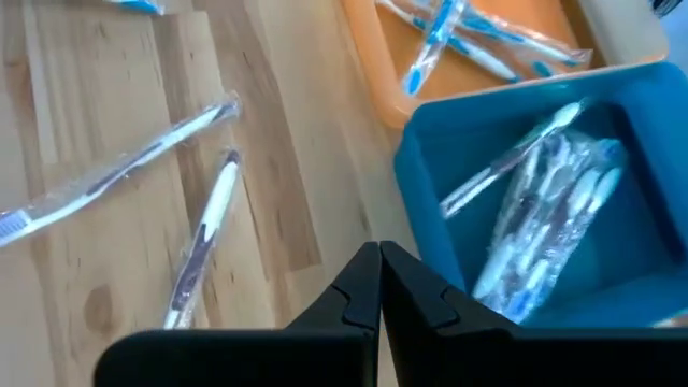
* **TCP aim correction toward the blue tray at pixel (621, 285):** 0.226 m to the right, 0.125 m down.
* **hand lateral shift for the blue-and-white toothbrush at pixel (459, 43):** 0.089 m to the right.
* **Up or down in image to aim the jaws at the orange tray at pixel (373, 31):** Up.
* **approach-axis distance from the jaw tips to the orange tray at pixel (373, 31):** 0.182 m.
* **the blue-and-white toothbrush at pixel (459, 43) axial distance ahead of gripper:** 0.253 m.
